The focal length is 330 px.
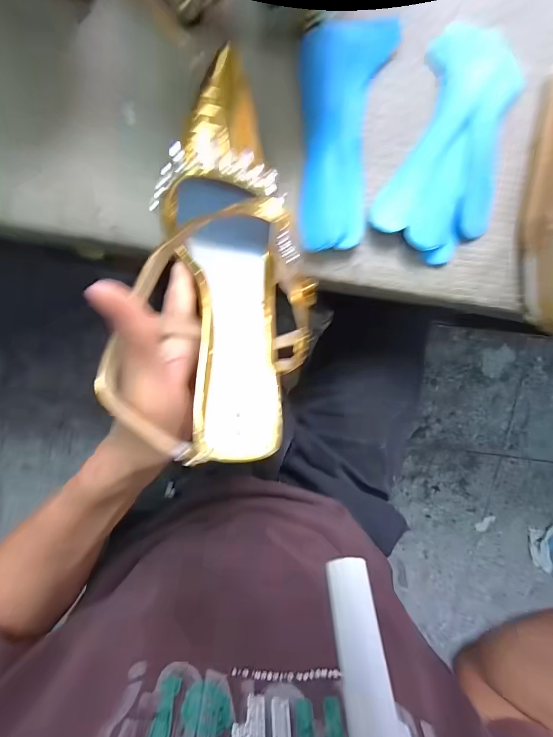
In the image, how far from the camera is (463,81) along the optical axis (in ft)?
0.84

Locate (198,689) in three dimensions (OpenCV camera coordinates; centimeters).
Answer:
(-4.2, 17.3, 17.9)

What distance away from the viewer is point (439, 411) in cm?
102.2

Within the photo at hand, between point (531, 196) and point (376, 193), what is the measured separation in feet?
0.42

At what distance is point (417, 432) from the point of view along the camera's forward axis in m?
1.03

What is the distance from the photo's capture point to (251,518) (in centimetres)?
31.5

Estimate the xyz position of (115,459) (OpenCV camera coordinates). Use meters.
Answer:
(-0.097, 0.055, 0.200)

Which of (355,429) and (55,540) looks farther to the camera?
(355,429)

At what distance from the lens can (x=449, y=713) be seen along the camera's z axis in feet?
0.71

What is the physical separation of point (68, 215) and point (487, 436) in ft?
3.88

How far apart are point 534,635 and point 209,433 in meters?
0.34

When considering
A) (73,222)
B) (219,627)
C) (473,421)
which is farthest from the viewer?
(473,421)

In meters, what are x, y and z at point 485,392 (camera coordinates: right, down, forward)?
(0.643, 0.074, 1.023)

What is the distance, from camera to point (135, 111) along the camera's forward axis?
10.16 inches

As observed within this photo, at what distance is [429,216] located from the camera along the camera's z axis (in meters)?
0.27

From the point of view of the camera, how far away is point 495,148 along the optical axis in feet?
0.86

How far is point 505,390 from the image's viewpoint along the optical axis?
1.03 m

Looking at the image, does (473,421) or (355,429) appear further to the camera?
(473,421)

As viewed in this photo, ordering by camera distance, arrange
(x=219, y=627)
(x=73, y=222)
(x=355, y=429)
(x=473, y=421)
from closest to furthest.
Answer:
(x=219, y=627)
(x=73, y=222)
(x=355, y=429)
(x=473, y=421)

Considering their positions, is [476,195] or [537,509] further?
[537,509]

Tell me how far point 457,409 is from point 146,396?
1072mm

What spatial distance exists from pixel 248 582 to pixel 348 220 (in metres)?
0.29

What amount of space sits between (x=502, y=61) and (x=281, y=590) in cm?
43.9
